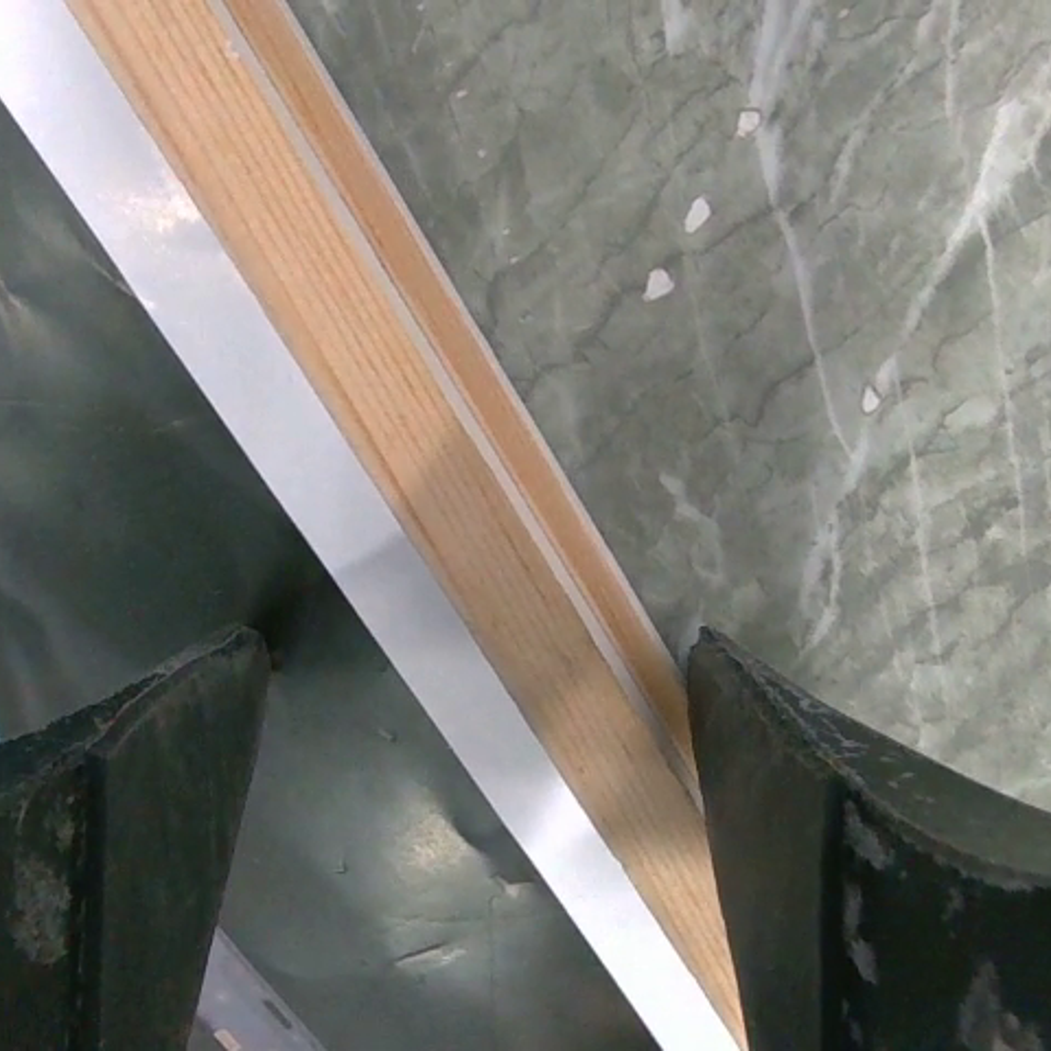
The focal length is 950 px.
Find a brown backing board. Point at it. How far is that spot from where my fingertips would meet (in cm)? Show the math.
Where the fingertips would meet: pixel (471, 642), depth: about 14.9 cm
Brown backing board: pixel (213, 60), depth: about 11.8 cm
Ahead = object depth - fingertip depth = 11.8 - 14.9 = -3.1 cm
Right of the fingertips: about -3.1 cm
Down from the fingertips: about -7.7 cm
Straight-line distance = sqrt(ahead^2 + right^2 + down^2) = sqrt((-3.1)^2 + (-3.1)^2 + (-7.7)^2) = 8.9 cm
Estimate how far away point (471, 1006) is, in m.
0.18
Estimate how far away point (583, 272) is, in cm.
13.5
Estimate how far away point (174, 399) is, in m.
0.14
